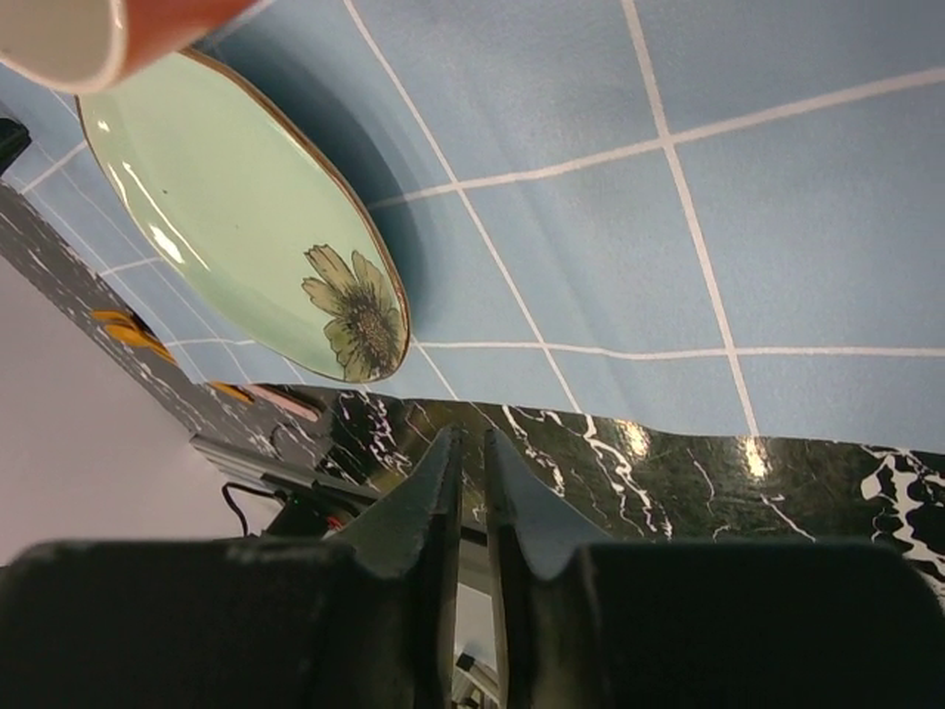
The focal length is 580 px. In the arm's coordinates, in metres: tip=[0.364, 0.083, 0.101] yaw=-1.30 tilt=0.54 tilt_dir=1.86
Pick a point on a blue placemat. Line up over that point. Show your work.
Blue placemat: pixel (657, 213)
Where the gripper would land: (607, 241)
Error right in the image ≈ 0.014 m
Error up in the image ≈ 0.017 m
Image right, in the arm's axes = (cos(yaw), sin(yaw)) = (cos(-1.30), sin(-1.30)) = (0.267, -0.964)
Image up, in the arm's axes = (-sin(yaw), cos(yaw)) = (0.964, 0.267)
Move = error right × image right + error up × image up = 0.014 × (0.267, -0.964) + 0.017 × (0.964, 0.267) = (0.020, -0.009) m
Goal = tip + move = (0.364, 0.083) + (0.020, -0.009) = (0.384, 0.074) m
Length of the move = √(0.020² + (-0.009)²) = 0.022 m
Lined up already (within 0.02 m)? 0.022 ≥ 0.02, so no
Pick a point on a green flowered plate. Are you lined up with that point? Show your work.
Green flowered plate: pixel (234, 198)
Where the gripper would land: (607, 241)
Error right in the image ≈ -0.190 m
Error up in the image ≈ -0.042 m, after correcting for the viewing angle (in raw pixels, the point is above the landing spot)
Image right, in the arm's axes = (cos(yaw), sin(yaw)) = (cos(-1.30), sin(-1.30)) = (0.267, -0.964)
Image up, in the arm's axes = (-sin(yaw), cos(yaw)) = (0.964, 0.267)
Move = error right × image right + error up × image up = -0.190 × (0.267, -0.964) + (-0.042) × (0.964, 0.267) = (-0.091, 0.172) m
Goal = tip + move = (0.364, 0.083) + (-0.091, 0.172) = (0.273, 0.255) m
Length of the move = √((-0.091)² + 0.172²) = 0.195 m
Lined up (within 0.02 m)? 0.195 ≥ 0.02, so no
